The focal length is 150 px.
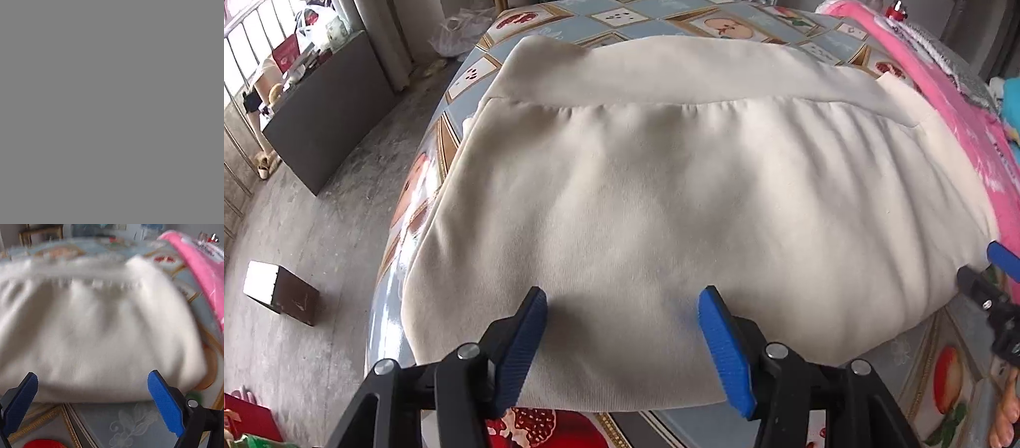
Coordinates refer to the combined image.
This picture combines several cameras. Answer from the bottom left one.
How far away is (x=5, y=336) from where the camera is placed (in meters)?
0.131

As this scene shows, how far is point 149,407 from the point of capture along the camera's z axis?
0.138m

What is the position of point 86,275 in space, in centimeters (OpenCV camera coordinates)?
(-3.9, -9.6, 22.1)

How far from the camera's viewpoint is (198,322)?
0.662 feet

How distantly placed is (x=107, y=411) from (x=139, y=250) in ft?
1.455

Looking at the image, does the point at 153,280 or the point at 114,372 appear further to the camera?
the point at 153,280

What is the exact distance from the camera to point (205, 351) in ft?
0.557

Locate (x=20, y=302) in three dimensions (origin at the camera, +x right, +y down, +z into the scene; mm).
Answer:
(-112, -42, 155)

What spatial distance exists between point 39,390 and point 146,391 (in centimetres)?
9.5

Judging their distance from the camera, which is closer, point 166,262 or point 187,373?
point 187,373

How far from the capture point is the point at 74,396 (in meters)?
0.117

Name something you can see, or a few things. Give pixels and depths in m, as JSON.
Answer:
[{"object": "garment", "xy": [68, 331], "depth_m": 0.153}]

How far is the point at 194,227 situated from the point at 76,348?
214.4 centimetres

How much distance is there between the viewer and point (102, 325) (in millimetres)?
163

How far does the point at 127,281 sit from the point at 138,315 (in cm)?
8.0

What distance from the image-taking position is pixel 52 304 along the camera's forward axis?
0.573 feet

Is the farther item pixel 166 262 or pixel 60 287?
pixel 166 262

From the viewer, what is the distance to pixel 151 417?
0.433 feet
